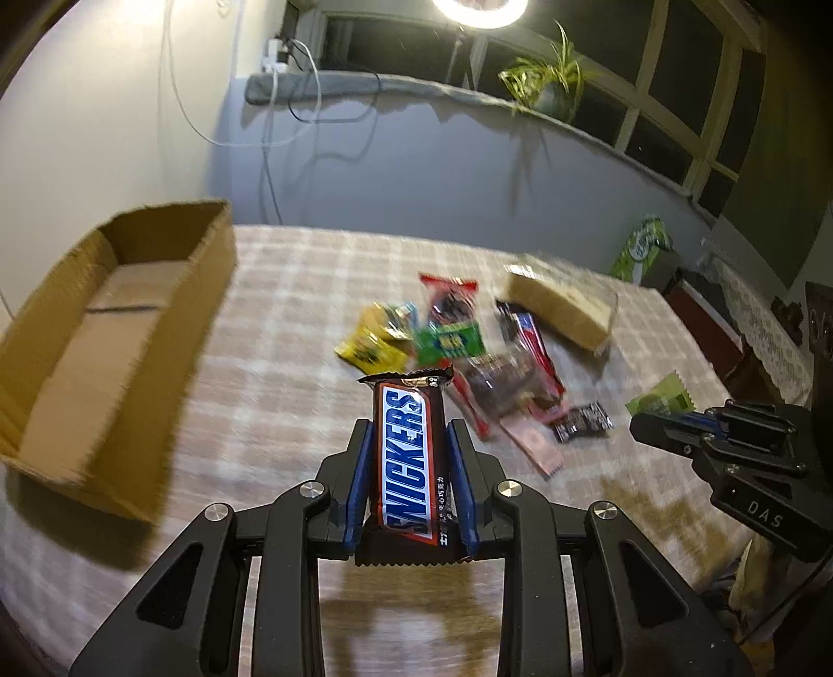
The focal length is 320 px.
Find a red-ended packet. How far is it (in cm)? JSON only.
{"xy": [450, 299], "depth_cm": 24.0}
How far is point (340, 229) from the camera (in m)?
0.754
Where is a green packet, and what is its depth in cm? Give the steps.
Position in the image: (450, 341)
Edges: (416, 348), (481, 335)
Size in pixels = √((481 − 416)² + (348 − 335)²) = 66 px
Physical size ≈ 4.7 cm
Distance from the camera = focal length × physical size / size in pixels = 320 × 4.7 / 66 = 22.8 cm
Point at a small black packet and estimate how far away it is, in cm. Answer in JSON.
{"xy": [581, 422], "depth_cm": 20.3}
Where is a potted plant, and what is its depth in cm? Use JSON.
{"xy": [547, 88], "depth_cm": 51.3}
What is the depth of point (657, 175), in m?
0.636
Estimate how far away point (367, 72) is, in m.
0.487
